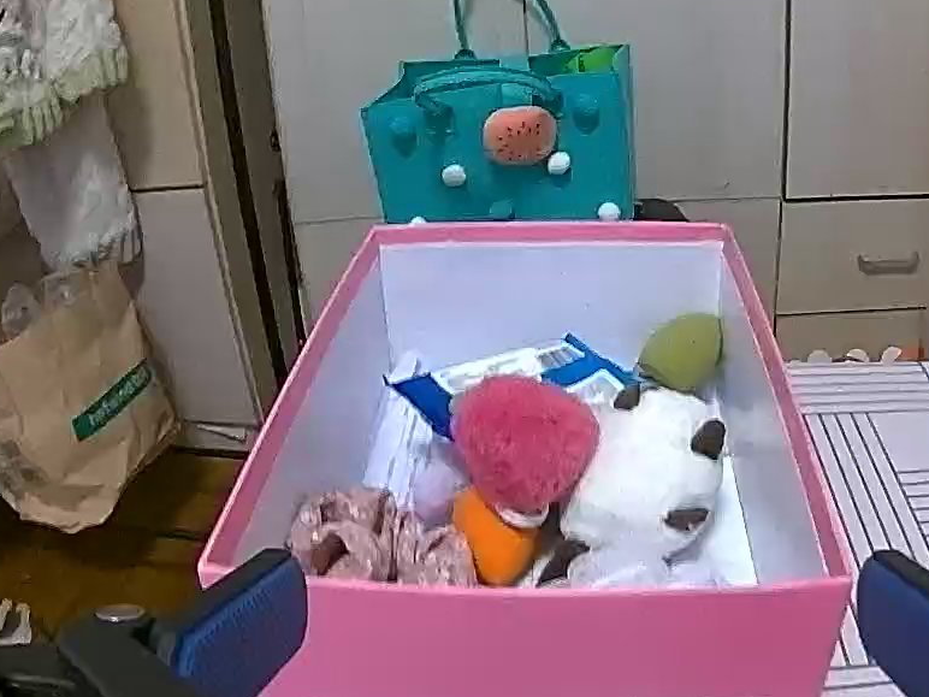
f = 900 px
(1) Which direction, left or right, should a viewer glance to move from the green plush located at (682, 348) over to the pink fluffy toy in this picture?
Solution: left
(2) If I poke the green plush located at (682, 348) on its left side, will it slide toward the centre of the photo?
Solution: no
